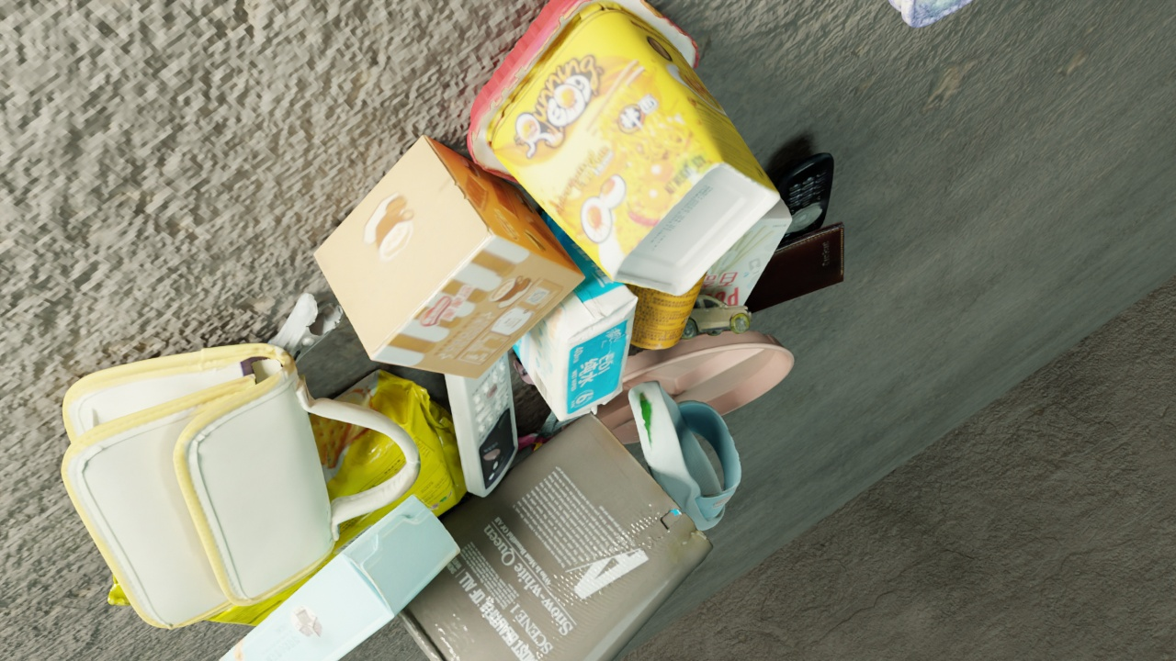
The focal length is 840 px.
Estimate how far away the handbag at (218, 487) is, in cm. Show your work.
Opposite edges: (62, 469), (420, 469)
Physical size ≈ 20.5 cm
Size in the image = 420 - 62 = 358 px
Distance from the camera = focal length · physical size / size in the image = 840 · 20.5 / 358 = 48.1 cm
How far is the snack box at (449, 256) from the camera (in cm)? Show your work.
Opposite edges: (360, 341), (519, 191)
Physical size ≈ 12.0 cm
Size in the image = √((519 - 360)² + (341 - 191)²) = 219 px
Distance from the camera = focal length · physical size / size in the image = 840 · 12.0 / 219 = 46.0 cm
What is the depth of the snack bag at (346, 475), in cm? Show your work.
Opposite edges: (123, 605), (423, 387)
Physical size ≈ 27.4 cm
Size in the image = √((423 - 123)² + (605 - 387)²) = 371 px
Distance from the camera = focal length · physical size / size in the image = 840 · 27.4 / 371 = 62.0 cm
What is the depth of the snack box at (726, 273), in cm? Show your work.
Opposite edges: (635, 312), (789, 223)
Physical size ≈ 14.5 cm
Size in the image = √((789 - 635)² + (312 - 223)²) = 178 px
Distance from the camera = focal length · physical size / size in the image = 840 · 14.5 / 178 = 68.4 cm
